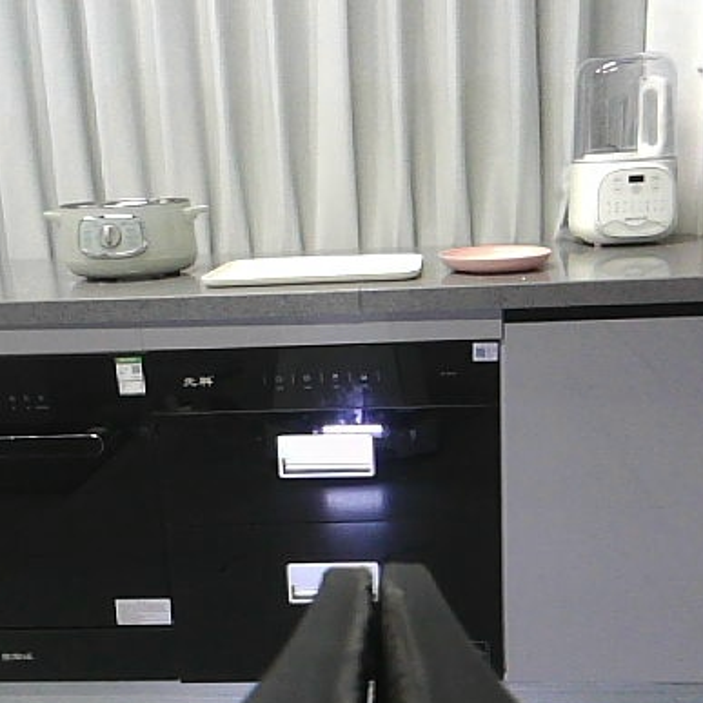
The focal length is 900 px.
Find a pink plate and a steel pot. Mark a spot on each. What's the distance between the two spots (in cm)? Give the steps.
Pink plate: at (480, 258), depth ≈ 152.7 cm
Steel pot: at (117, 237), depth ≈ 159.1 cm
Gap in the image plane ≈ 63.4 cm
Depth gap = 159.1 - 152.7 = 6.4 cm
Straight-line distance = √(gap in the image plane² + depth gap²) = √(63.4² + 6.4²) = 63.7 cm
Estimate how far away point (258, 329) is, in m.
1.462
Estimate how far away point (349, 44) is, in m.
1.919
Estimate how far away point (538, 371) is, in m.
1.445
